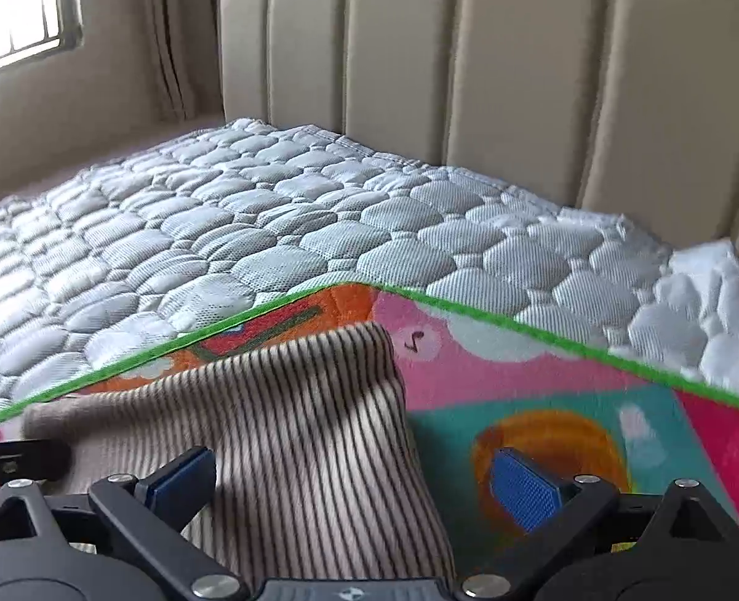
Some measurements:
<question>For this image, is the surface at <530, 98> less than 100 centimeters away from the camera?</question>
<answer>yes</answer>
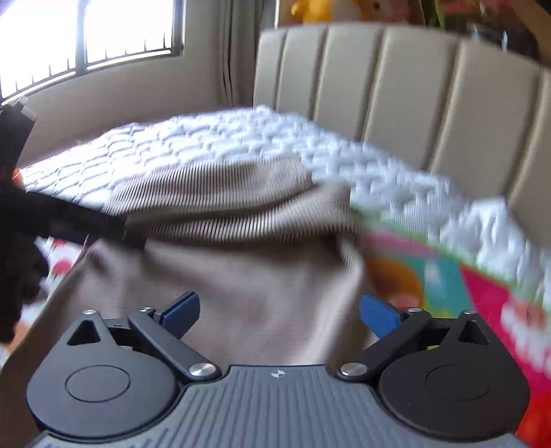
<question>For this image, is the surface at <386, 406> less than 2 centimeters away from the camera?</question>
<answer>no</answer>
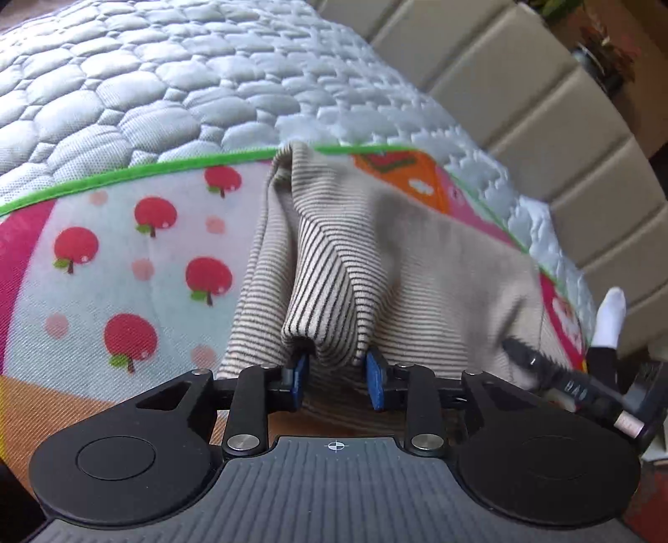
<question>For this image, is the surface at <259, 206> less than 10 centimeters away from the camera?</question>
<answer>no</answer>
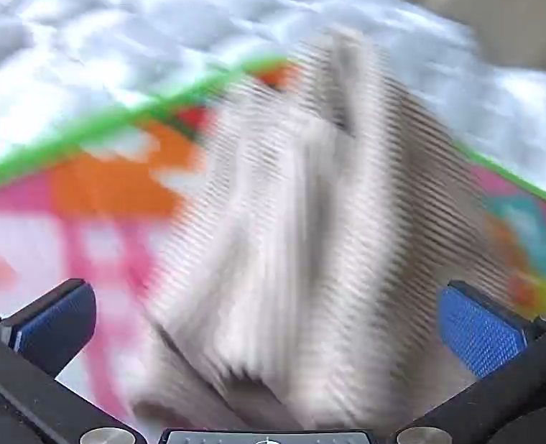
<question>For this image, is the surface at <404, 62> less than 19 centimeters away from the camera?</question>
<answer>no</answer>
